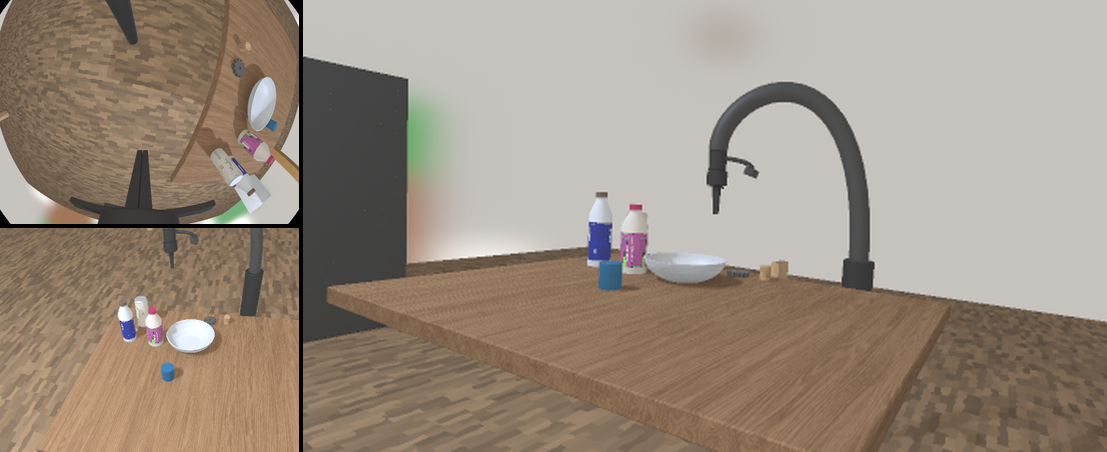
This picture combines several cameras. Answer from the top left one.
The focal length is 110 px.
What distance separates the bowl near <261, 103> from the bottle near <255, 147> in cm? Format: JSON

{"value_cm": 17.4}

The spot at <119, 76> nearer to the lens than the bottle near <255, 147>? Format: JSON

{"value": false}

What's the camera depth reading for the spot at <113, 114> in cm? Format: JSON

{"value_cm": 103.1}

